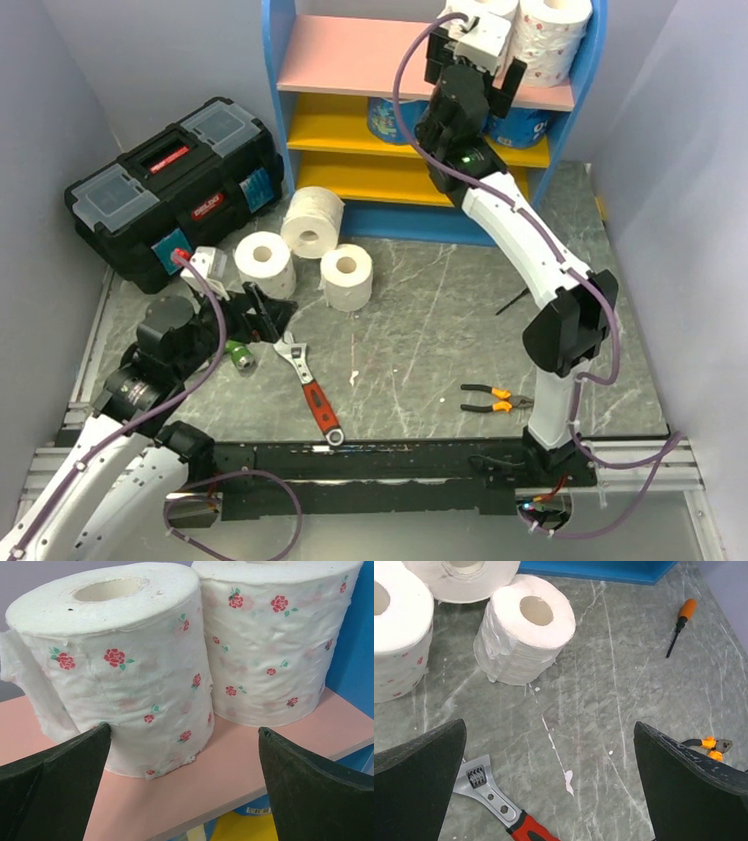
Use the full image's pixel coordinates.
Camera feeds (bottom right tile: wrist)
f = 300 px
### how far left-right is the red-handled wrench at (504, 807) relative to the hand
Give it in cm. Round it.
It comes to 6 cm to the left.

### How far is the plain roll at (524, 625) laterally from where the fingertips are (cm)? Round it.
3 cm to the left to line up with the plain roll at (524, 625).

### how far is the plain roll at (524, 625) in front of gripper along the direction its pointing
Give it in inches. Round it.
Something like 7 in.

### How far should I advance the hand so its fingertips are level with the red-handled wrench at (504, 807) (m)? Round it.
About 0.03 m, forward only.

